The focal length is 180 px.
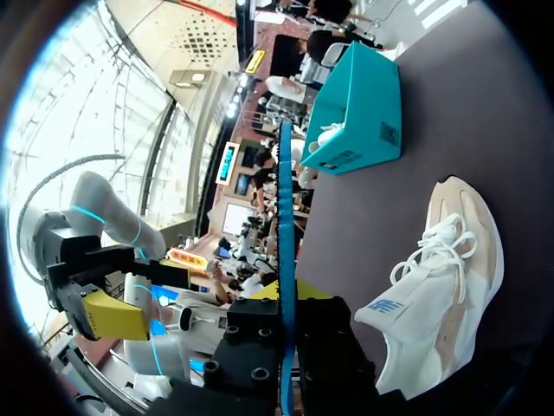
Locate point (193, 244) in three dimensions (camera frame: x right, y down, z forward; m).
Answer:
(-3.559, 1.171, 6.011)

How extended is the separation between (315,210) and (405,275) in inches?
26.39

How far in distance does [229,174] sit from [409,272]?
7.52 metres

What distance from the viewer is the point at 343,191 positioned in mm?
572

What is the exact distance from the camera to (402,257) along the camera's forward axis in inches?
10.61

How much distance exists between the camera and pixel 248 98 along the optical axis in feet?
20.52

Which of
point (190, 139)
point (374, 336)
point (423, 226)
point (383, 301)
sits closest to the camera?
point (383, 301)

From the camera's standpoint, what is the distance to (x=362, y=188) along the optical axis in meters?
0.46

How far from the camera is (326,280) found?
543mm

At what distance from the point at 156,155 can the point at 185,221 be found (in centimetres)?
294.9

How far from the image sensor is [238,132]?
22.480ft

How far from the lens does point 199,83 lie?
504.0cm

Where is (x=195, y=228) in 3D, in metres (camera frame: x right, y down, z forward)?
(-4.143, 0.667, 7.223)

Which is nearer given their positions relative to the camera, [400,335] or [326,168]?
[400,335]

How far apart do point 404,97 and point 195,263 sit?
538.1 centimetres

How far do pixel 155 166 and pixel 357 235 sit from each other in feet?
23.35

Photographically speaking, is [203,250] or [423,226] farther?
[203,250]

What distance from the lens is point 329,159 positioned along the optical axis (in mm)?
491

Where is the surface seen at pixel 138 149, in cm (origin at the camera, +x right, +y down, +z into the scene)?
(-498.7, -210.3, 421.1)

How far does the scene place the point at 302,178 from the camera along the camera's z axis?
2366 mm

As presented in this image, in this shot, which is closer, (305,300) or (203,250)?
(305,300)

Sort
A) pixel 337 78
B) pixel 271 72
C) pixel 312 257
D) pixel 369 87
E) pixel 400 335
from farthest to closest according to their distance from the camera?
pixel 271 72, pixel 312 257, pixel 337 78, pixel 369 87, pixel 400 335

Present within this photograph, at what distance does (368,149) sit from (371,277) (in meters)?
0.27
